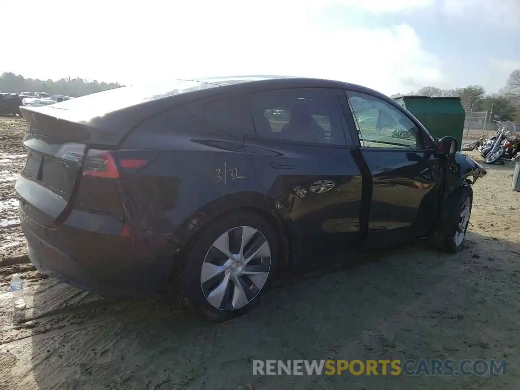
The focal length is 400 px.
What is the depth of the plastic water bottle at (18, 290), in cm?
317.2
